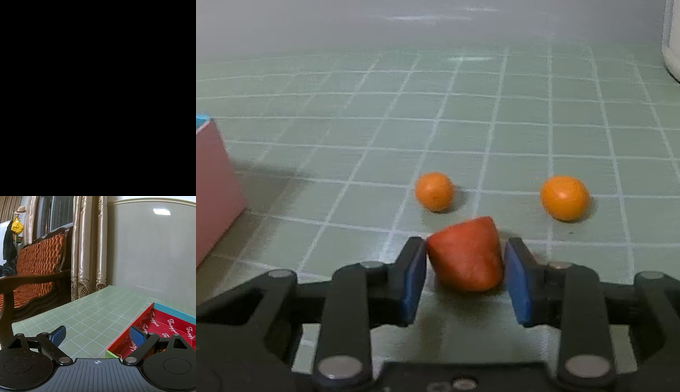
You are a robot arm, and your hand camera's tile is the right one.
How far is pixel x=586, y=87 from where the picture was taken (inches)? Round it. Roughly 11 inches
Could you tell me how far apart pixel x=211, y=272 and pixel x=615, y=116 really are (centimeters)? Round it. Roughly 26 centimeters
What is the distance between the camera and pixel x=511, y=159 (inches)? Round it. Roughly 9 inches
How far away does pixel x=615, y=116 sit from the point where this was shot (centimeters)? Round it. Roughly 25 centimeters
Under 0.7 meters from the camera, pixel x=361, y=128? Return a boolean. True
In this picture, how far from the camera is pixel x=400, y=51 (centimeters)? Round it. Roughly 37 centimeters
